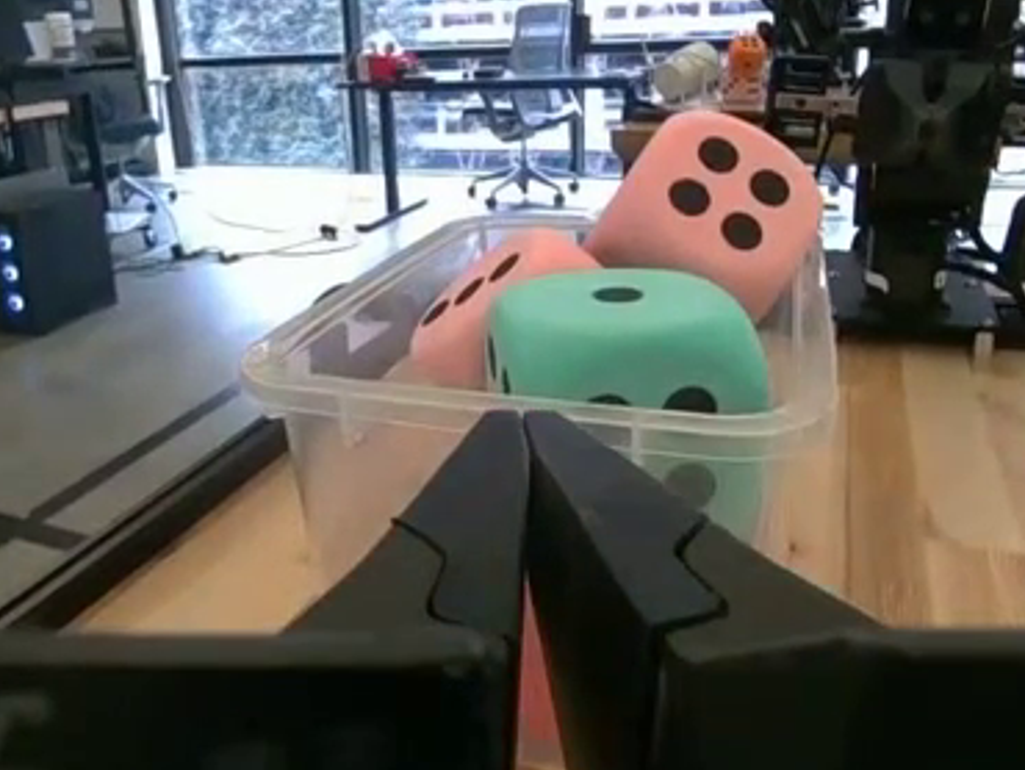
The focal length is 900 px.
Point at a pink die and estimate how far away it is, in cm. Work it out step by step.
Position in the image: (713, 211)
Edge pixels: (636, 167), (797, 269)
Size in pixels = sqrt((797 - 636)**2 + (269 - 167)**2) = 191 px
Actual size ~ 7.9 cm
Distance = focal length * actual size / size in pixels = 900 * 7.9 / 191 = 37.2 cm
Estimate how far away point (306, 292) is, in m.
3.914
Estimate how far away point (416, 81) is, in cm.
505.6
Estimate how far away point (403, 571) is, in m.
0.066
